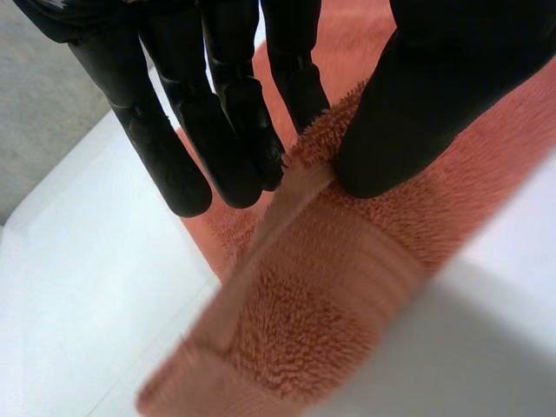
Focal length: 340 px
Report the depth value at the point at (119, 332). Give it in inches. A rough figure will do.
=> 10 inches
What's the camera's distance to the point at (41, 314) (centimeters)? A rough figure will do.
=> 33 centimeters
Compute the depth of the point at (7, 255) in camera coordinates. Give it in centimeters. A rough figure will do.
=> 49 centimeters
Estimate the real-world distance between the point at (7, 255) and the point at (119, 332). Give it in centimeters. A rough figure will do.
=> 36 centimeters
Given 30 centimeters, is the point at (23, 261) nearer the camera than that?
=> nope
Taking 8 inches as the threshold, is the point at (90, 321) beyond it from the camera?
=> yep
